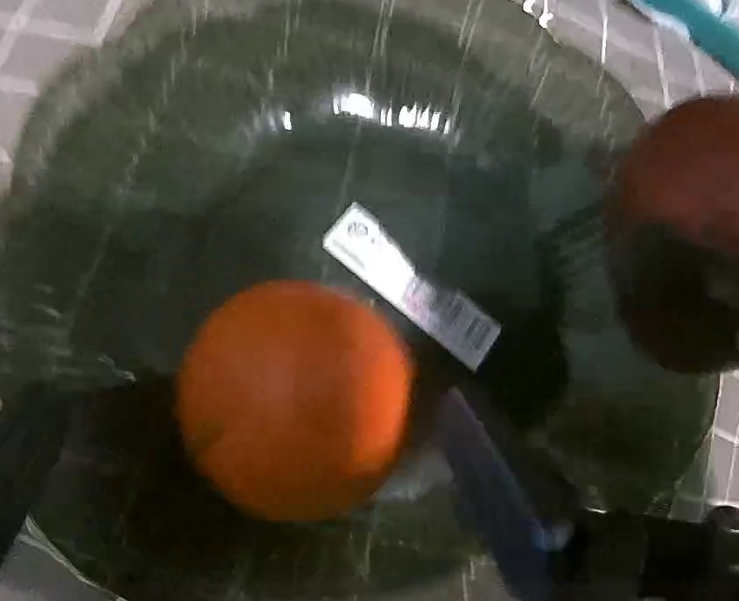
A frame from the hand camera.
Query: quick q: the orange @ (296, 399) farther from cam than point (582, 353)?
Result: No.
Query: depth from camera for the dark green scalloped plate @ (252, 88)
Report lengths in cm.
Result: 18.1 centimeters.
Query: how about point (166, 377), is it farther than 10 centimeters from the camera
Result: Yes.
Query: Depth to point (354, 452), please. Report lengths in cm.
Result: 12.0 centimeters.
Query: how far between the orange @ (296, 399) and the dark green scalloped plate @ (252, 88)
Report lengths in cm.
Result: 12.1 centimeters.
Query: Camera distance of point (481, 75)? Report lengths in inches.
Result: 7.8 inches.
